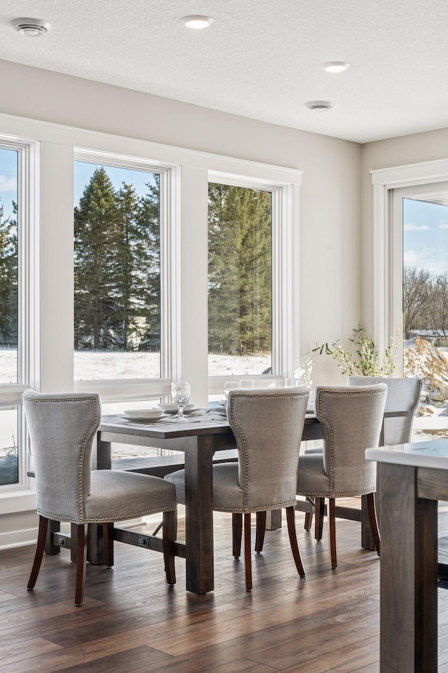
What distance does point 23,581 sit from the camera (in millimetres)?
3770

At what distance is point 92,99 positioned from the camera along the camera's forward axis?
15.9 feet

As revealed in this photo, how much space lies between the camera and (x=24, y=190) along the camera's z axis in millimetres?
4648

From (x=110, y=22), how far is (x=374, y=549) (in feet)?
10.4

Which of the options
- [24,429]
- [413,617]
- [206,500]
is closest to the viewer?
[413,617]

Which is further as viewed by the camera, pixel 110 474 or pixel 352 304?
pixel 352 304

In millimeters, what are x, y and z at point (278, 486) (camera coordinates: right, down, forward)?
(258, 711, 3646)

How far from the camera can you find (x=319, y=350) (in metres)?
6.21

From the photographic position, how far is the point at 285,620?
126 inches

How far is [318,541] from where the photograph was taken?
4.52 m

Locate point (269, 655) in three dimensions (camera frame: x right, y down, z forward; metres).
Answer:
(0.17, 1.17, 2.82)

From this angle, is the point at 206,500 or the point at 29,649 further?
the point at 206,500

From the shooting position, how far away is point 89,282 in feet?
16.3

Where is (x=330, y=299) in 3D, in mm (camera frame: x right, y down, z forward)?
(879, -303, 6316)

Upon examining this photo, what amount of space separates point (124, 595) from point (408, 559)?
184cm

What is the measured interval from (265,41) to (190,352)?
7.00 ft

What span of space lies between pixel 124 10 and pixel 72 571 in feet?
9.23

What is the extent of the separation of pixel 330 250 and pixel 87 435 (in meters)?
3.48

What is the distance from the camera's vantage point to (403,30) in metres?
4.00

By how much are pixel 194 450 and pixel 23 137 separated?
2.24m

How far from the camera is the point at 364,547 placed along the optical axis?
4.38 metres

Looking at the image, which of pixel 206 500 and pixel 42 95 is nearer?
pixel 206 500

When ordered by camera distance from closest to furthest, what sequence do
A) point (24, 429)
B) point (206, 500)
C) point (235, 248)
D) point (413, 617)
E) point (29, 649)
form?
1. point (413, 617)
2. point (29, 649)
3. point (206, 500)
4. point (24, 429)
5. point (235, 248)
